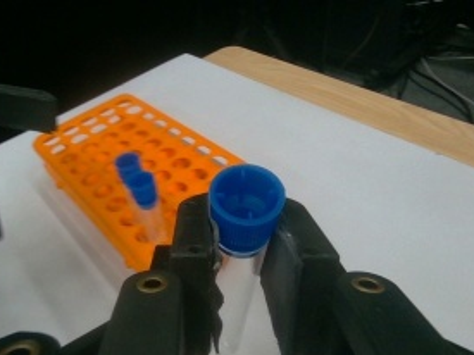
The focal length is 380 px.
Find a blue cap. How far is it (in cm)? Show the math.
Pixel: (245, 188)
Endpoints: (244, 164), (252, 253)
Size in the image = √((252 - 244)² + (253 - 164)²) = 89 px
Real size ≈ 1.9 cm
Distance = focal length × real size / size in the image = 380 × 1.9 / 89 = 8.1 cm
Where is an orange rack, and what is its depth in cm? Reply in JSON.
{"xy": [121, 126], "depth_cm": 38.7}
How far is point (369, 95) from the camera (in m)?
0.484
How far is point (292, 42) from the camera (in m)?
1.519
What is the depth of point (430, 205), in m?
0.321
